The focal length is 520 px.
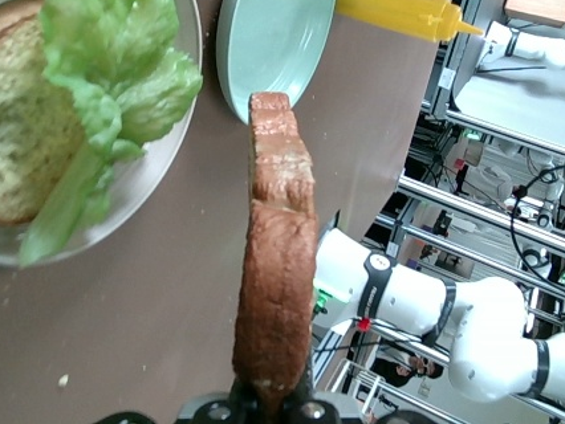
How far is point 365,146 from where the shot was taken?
106.4 cm

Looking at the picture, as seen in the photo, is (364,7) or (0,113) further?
(364,7)

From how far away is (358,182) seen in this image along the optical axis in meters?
1.123

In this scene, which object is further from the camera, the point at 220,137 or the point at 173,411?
the point at 173,411

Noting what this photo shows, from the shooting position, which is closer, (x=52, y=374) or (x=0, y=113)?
(x=0, y=113)

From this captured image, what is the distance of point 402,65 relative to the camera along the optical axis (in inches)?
42.98

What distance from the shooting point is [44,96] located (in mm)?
267

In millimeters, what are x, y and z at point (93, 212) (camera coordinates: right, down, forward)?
(-113, 0, 316)

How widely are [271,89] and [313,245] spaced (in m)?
0.424

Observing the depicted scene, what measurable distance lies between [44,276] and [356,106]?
0.641 m

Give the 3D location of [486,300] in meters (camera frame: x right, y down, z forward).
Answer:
(0.370, 0.160, 0.926)

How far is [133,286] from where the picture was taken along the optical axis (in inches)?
18.30

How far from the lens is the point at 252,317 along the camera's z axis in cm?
12.5

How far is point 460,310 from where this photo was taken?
3.099ft

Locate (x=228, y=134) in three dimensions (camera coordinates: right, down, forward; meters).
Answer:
(-0.053, -0.077, 0.509)

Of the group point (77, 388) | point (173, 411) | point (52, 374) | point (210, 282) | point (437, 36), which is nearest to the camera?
point (52, 374)

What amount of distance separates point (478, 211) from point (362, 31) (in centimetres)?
103.1

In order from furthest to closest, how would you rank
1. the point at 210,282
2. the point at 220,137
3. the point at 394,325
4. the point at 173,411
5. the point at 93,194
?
the point at 394,325
the point at 173,411
the point at 210,282
the point at 220,137
the point at 93,194

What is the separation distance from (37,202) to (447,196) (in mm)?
1520

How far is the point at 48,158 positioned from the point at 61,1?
0.278 ft

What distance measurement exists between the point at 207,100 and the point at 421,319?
2.160 feet

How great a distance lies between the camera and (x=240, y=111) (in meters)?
0.466

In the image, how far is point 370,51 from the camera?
83.2 cm
